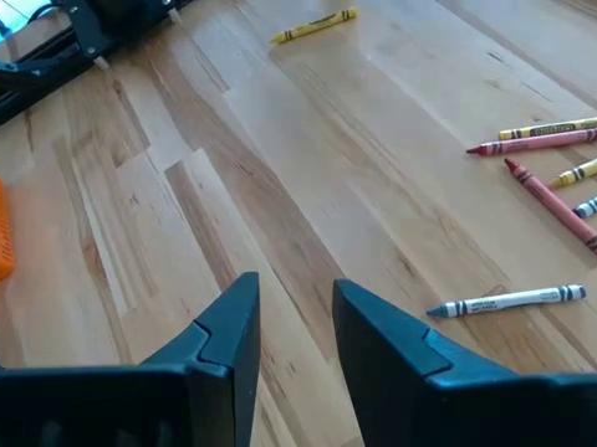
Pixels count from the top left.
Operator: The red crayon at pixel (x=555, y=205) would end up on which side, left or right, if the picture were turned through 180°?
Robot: Left
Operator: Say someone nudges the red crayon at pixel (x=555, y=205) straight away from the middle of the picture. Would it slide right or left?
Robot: Right
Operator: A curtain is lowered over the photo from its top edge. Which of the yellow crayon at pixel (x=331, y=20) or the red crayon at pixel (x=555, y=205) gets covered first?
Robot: The yellow crayon
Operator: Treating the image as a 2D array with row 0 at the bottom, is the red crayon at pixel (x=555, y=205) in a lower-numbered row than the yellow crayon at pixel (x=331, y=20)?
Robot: Yes
